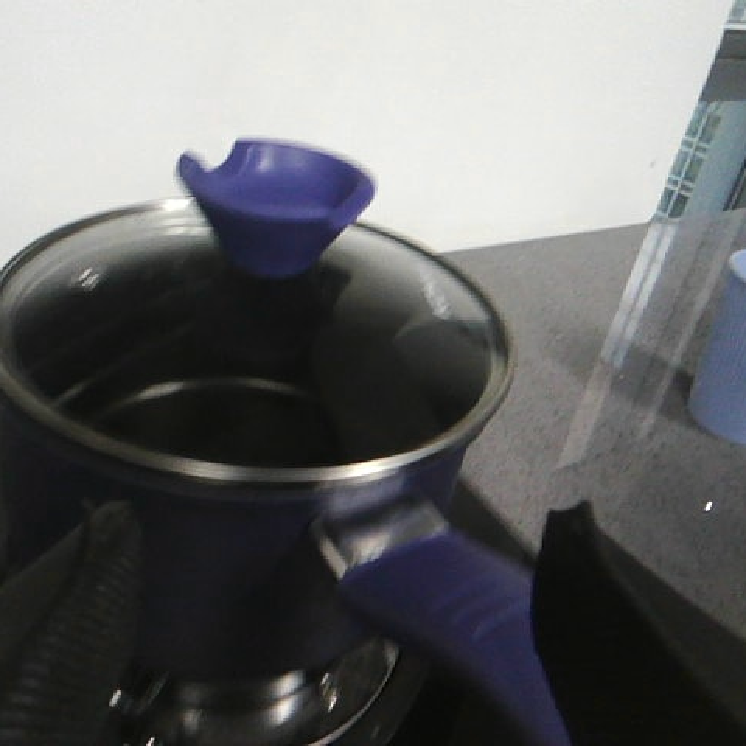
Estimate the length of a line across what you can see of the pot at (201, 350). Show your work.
Physical size ≈ 14.4 cm
Opposite edges: (7, 496), (477, 432)
Apparent size = √((477 − 7)² + (496 − 432)²) = 474 px
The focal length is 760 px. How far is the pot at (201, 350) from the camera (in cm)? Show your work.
Depth = focal length × physical size / apparent size = 760 × 14.4 / 474 = 23.1 cm
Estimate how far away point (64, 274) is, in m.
0.256
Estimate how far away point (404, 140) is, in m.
0.586
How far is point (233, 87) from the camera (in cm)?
49.6
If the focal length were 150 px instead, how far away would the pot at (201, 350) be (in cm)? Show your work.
Depth = focal length × physical size / apparent size = 150 × 14.4 / 474 = 4.6 cm
